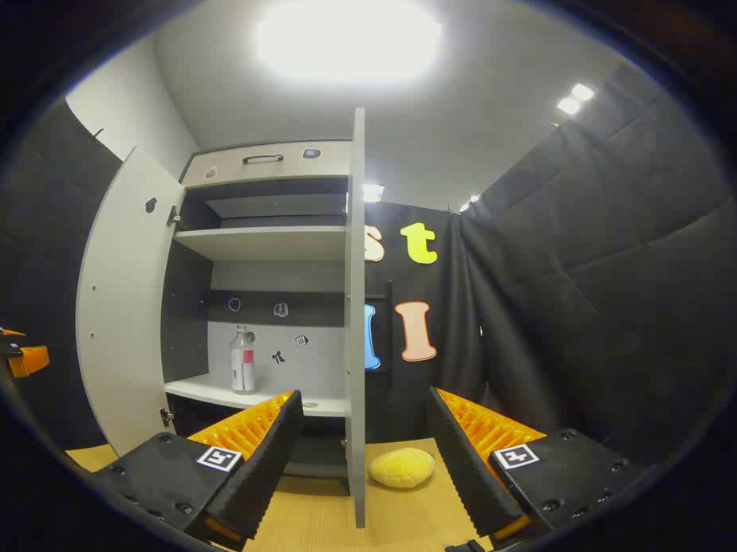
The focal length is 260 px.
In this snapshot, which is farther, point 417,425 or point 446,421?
point 417,425

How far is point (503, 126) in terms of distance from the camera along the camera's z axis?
4.695 feet

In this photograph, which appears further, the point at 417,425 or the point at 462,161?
the point at 462,161

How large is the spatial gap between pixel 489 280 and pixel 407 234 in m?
0.511

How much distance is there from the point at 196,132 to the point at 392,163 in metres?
1.914

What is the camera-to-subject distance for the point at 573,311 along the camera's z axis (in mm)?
647

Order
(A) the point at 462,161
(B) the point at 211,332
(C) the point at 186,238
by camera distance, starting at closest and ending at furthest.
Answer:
1. (C) the point at 186,238
2. (B) the point at 211,332
3. (A) the point at 462,161

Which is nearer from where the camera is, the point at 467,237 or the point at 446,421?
the point at 446,421

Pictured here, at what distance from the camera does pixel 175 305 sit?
1.802ft

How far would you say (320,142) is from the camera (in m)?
0.631

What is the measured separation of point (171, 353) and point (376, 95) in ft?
6.200

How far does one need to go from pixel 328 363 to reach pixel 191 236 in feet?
1.938

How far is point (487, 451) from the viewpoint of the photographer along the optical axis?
0.243 feet

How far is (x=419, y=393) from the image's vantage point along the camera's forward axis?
1043mm

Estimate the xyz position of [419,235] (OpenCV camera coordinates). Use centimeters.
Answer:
(28.3, -25.4, 136.3)

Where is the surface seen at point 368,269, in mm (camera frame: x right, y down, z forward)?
(-2, -34, 1200)

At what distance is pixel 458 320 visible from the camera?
3.864ft

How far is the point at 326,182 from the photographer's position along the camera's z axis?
0.636 meters

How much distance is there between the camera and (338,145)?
2.071ft

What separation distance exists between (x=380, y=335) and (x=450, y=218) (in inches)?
35.43

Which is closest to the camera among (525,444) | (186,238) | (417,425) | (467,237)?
(525,444)

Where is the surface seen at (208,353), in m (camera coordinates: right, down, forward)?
(-0.541, 0.293, 0.703)

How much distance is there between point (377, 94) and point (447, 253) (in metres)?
1.293
